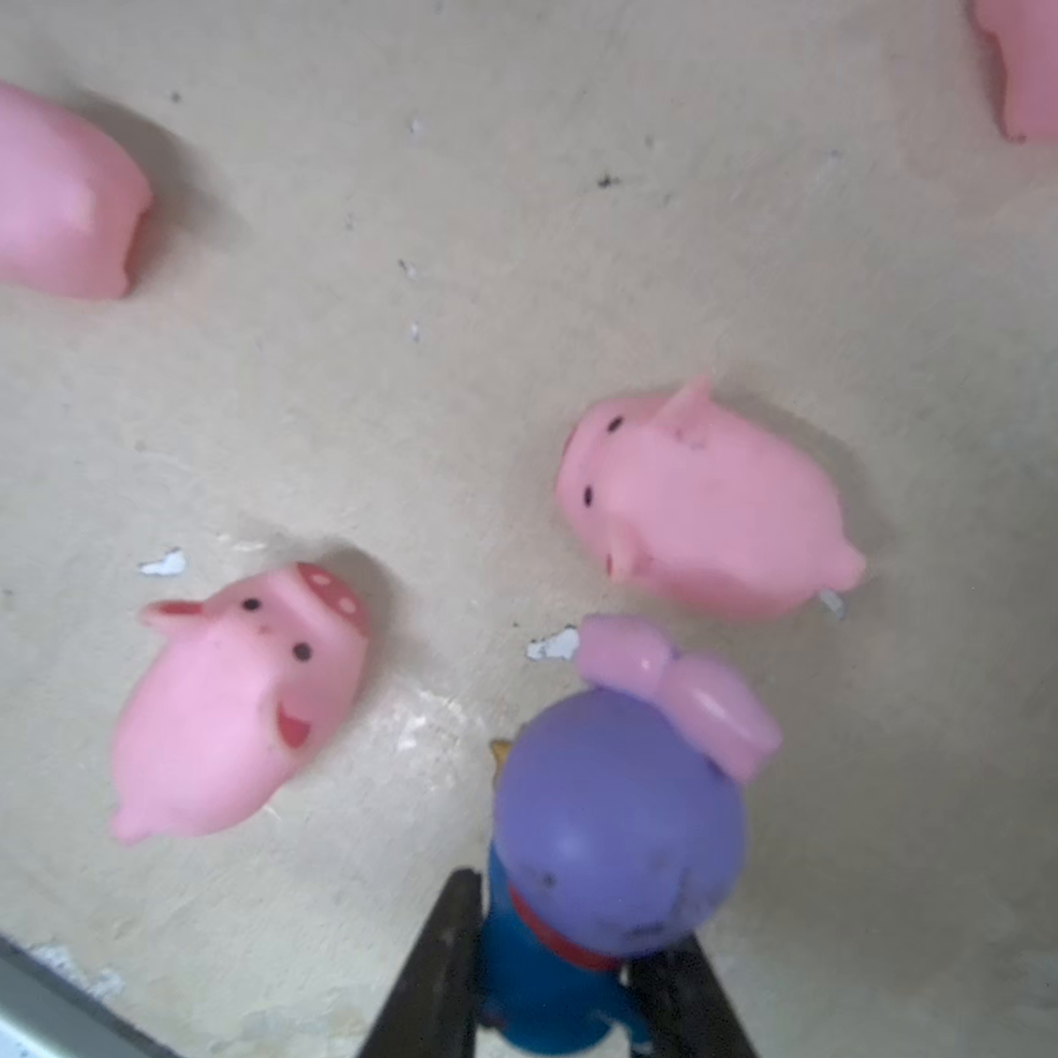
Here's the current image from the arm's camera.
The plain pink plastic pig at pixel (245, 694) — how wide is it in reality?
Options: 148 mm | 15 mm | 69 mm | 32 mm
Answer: 32 mm
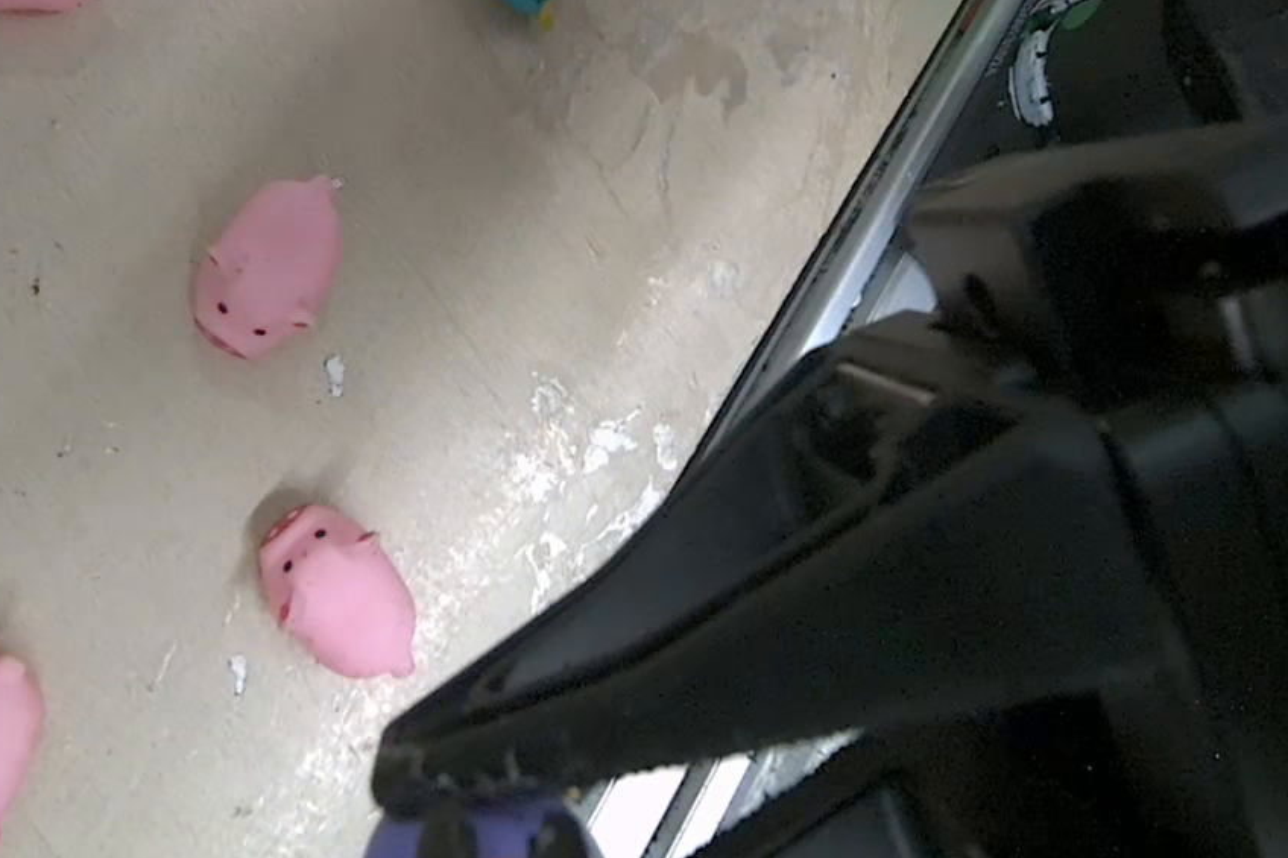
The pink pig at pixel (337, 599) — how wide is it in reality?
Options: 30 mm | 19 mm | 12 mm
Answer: 30 mm
